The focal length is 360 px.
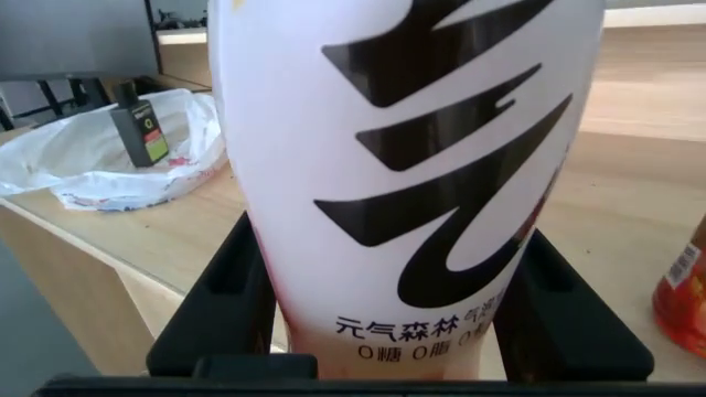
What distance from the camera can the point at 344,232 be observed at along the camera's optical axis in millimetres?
62

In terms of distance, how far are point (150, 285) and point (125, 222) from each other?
5.96 inches

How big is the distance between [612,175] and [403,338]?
0.463 metres

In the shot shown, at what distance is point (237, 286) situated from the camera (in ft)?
0.286

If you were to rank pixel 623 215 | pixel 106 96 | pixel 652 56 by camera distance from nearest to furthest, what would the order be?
pixel 623 215
pixel 652 56
pixel 106 96

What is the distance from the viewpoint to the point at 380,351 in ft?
0.259

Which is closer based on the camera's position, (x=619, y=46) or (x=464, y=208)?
(x=464, y=208)

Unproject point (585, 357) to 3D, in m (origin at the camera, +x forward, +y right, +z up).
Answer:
(0.067, 0.043, -0.029)

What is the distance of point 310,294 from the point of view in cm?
7.5

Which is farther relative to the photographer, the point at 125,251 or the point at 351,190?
the point at 125,251

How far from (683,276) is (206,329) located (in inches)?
11.38

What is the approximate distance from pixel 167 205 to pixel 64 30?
69.3 centimetres

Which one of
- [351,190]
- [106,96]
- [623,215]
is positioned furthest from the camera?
[106,96]

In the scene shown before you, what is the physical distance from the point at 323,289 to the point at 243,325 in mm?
19

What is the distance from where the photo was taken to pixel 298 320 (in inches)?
3.30

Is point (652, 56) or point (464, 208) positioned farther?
point (652, 56)

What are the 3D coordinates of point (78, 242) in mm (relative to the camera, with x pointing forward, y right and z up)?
(444, -338, -52)

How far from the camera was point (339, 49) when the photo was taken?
4.6 cm

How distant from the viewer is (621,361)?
0.066m

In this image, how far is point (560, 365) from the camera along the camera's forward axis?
0.067 meters

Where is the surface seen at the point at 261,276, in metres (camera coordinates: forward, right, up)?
(0.090, -0.022, -0.019)

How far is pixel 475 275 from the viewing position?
7.0 cm
